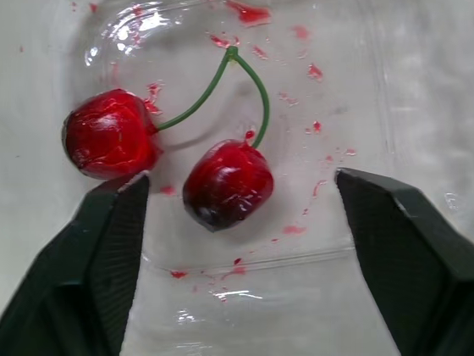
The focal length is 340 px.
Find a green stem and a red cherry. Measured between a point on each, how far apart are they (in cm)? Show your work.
Green stem: at (232, 54), depth ≈ 11.6 cm
Red cherry: at (229, 182), depth ≈ 9.9 cm
Gap in the image plane ≈ 4.3 cm
Depth gap = 11.6 − 9.9 = 1.7 cm
Straight-line distance = √(gap in the image plane² + depth gap²) = √(4.3² + 1.7²) = 4.6 cm
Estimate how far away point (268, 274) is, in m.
0.119
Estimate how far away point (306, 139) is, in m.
0.116
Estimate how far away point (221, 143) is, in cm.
11.1
